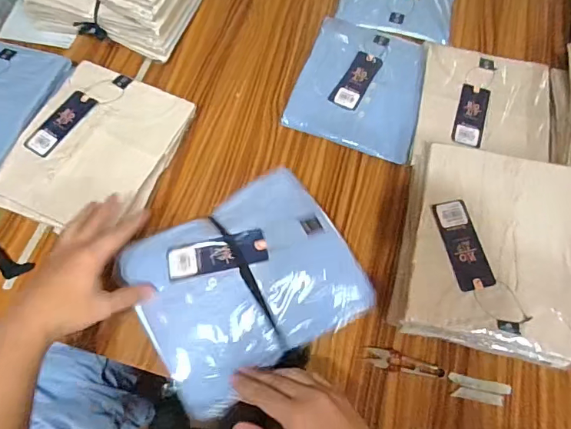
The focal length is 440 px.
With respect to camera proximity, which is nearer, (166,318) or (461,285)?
(166,318)

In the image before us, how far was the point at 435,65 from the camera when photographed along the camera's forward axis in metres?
0.735

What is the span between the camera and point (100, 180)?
613mm

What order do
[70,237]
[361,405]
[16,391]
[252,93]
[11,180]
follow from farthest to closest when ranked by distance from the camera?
[252,93] > [11,180] > [361,405] > [70,237] > [16,391]

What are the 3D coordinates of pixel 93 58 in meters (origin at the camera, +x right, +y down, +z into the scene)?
(-0.338, -0.275, 0.767)

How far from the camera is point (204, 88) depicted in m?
0.743

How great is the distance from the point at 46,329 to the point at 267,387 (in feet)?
0.736

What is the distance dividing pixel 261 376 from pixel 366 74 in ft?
1.655

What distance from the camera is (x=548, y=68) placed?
0.738m

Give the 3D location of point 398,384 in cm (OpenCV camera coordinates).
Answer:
(14.3, 21.7, 56.7)

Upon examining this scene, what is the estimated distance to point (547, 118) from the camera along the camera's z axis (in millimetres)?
702

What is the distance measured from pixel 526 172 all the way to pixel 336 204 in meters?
0.260

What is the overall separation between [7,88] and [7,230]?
225 millimetres

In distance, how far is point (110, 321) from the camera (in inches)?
22.95

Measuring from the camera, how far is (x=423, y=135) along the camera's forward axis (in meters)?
0.689

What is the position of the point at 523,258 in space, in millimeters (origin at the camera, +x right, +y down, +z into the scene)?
(303, 56, 567)

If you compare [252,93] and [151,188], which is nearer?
[151,188]

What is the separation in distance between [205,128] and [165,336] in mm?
347

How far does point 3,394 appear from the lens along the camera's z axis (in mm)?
381

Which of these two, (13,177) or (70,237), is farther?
(13,177)

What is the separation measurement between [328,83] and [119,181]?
0.364 m

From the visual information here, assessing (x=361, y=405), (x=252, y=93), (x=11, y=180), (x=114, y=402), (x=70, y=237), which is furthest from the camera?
(x=114, y=402)

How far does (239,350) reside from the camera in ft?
1.691
